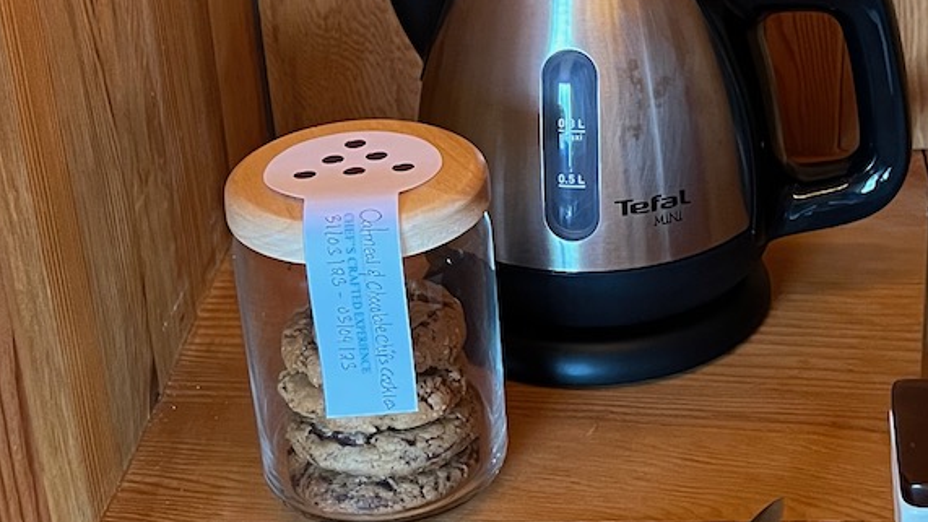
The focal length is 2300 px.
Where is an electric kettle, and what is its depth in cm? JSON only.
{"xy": [639, 114], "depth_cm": 83.5}
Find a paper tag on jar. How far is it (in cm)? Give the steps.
Pixel: (358, 262)
Endpoints: (348, 134), (368, 413)
Size in the image = sqrt((368 - 348)**2 + (413 - 134)**2) = 280 px
Actual size ~ 8.9 cm
Depth = focal length * actual size / size in the image = 2300 * 8.9 / 280 = 73.1 cm
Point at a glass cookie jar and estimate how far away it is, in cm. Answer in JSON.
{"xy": [371, 319], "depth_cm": 72.8}
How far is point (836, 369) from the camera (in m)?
0.876
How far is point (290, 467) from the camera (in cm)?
79.8
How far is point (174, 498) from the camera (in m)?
0.796
